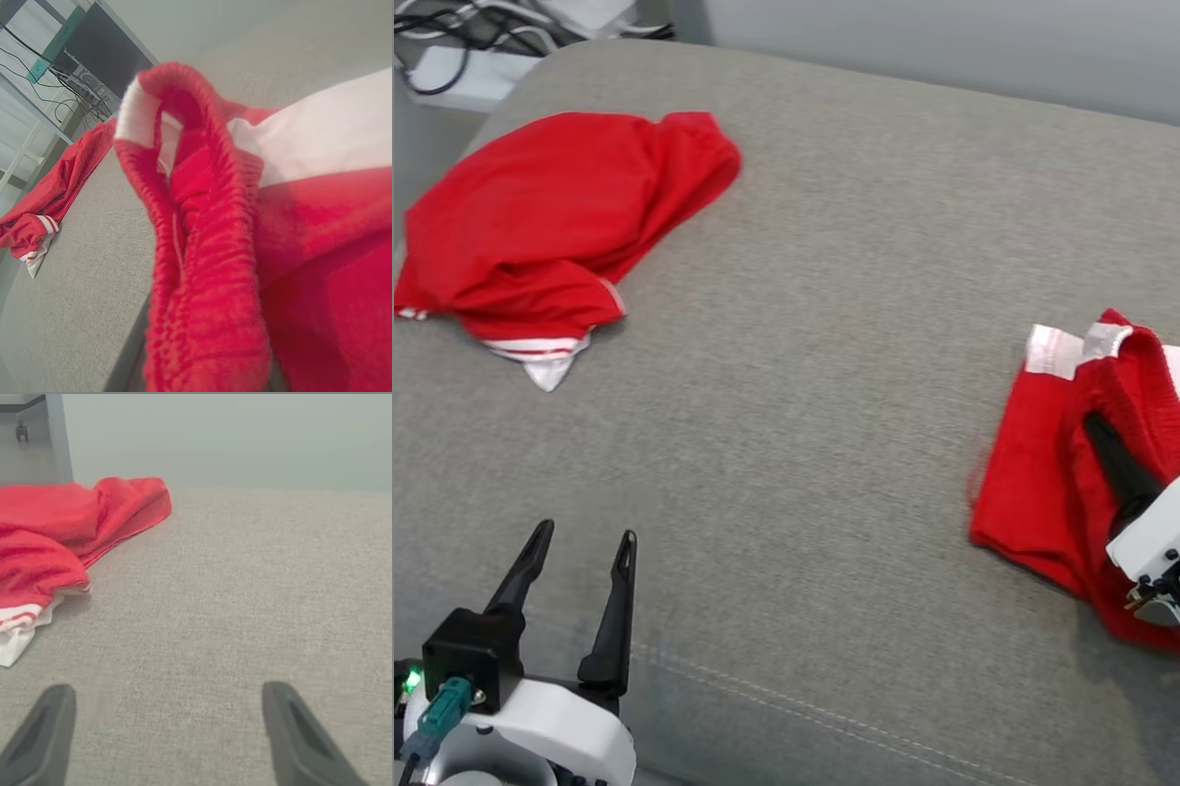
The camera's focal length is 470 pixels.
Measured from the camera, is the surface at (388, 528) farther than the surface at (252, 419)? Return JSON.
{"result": false}
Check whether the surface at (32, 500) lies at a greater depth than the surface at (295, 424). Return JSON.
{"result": false}
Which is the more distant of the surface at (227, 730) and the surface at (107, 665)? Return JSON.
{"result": "surface at (107, 665)"}
